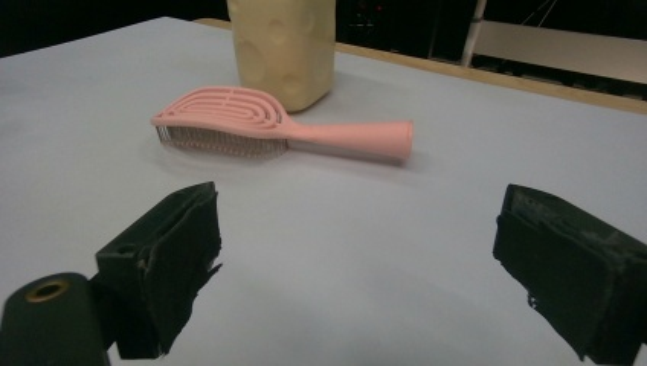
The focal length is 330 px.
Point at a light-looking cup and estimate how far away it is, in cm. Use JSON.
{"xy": [283, 48], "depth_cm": 29.3}
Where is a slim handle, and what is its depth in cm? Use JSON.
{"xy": [351, 141], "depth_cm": 26.5}
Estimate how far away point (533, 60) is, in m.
1.477
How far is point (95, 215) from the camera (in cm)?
23.2
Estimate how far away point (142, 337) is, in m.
0.064
